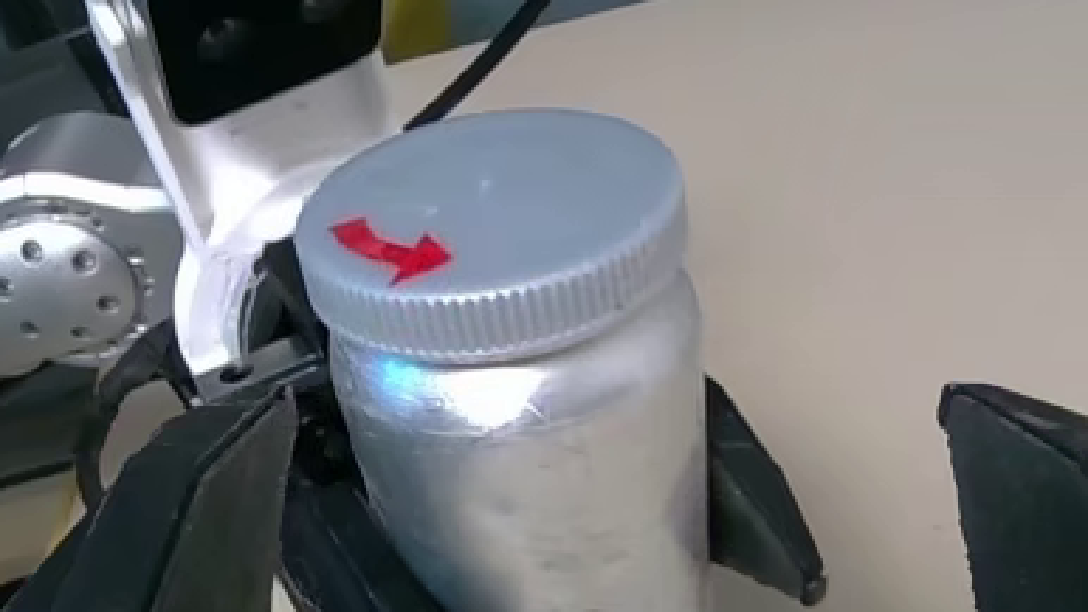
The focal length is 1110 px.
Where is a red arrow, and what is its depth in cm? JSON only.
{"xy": [424, 255], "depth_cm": 13.4}
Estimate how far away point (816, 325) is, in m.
0.365
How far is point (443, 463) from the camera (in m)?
0.142
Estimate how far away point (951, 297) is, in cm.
36.2
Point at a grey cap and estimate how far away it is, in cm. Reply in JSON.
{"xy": [500, 235], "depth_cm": 13.5}
